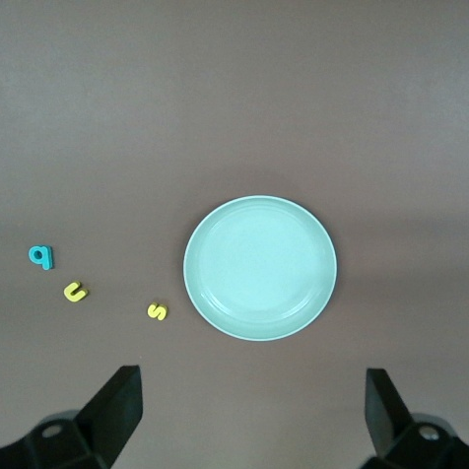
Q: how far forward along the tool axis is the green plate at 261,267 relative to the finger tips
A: 352 mm
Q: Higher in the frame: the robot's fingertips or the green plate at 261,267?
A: the green plate at 261,267
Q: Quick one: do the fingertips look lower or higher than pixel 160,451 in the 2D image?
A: higher
